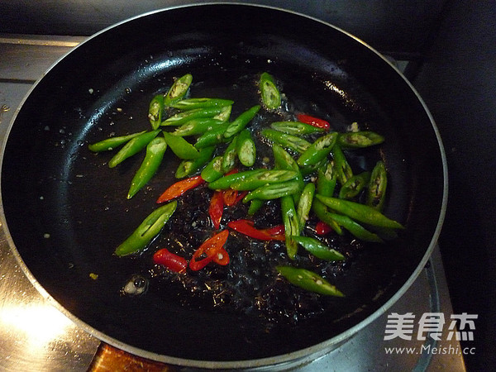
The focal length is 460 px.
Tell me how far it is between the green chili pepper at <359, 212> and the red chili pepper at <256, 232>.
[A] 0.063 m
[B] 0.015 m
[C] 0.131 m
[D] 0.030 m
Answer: [A] 0.063 m
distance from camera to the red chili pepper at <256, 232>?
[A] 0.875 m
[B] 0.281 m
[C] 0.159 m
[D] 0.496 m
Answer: [B] 0.281 m
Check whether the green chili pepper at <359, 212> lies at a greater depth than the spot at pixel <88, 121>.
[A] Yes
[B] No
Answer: [B] No
